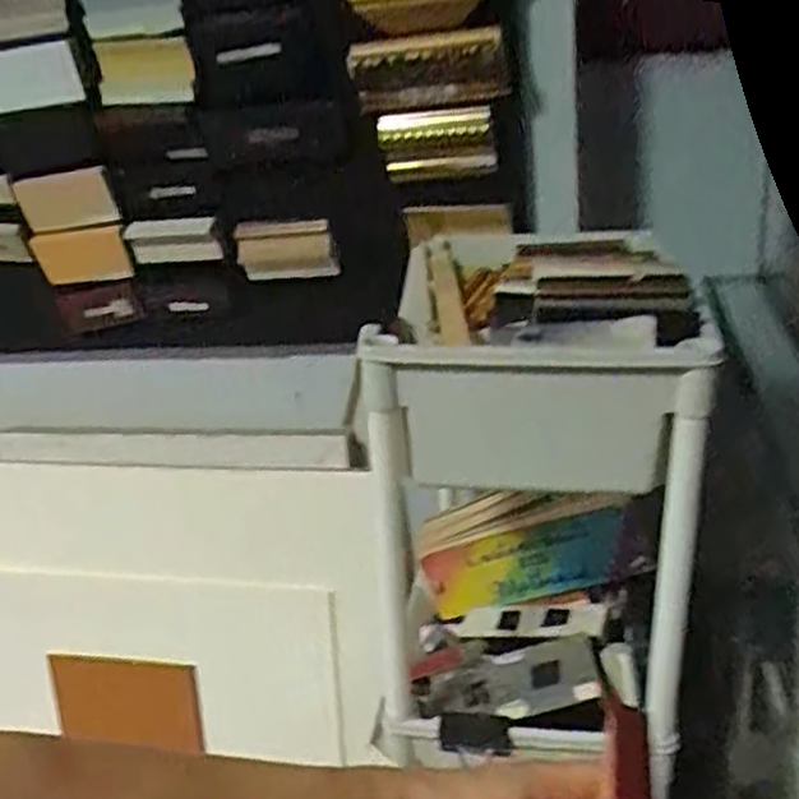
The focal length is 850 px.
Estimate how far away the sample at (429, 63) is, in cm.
75.0
